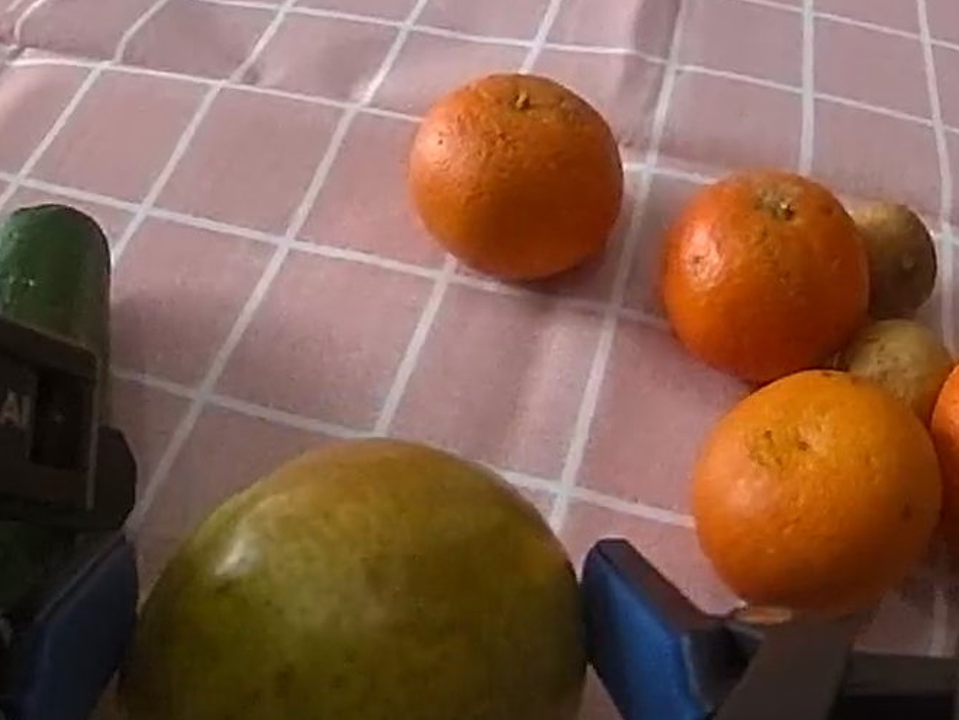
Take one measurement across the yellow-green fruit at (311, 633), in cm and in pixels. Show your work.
True size ≈ 5.1 cm
Edges: (137, 633), (582, 633)
Apparent size = 582 - 137 = 445 px
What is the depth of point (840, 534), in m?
0.16
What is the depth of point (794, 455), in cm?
17.0
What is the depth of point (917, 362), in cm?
19.1
